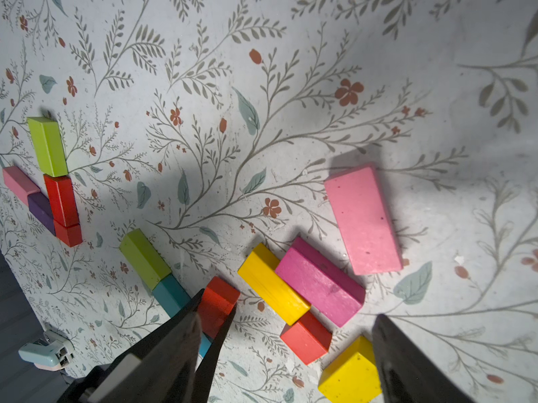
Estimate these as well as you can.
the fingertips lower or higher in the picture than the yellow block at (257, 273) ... Lower
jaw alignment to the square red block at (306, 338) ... Right: 0.5 in / down: 3.3 in
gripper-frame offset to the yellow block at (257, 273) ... Left: 1.0 in / down: 1.7 in / forward: 2.8 in
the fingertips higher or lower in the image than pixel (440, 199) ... Lower
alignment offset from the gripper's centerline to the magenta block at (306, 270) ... Right: 0.4 in / down: 1.0 in
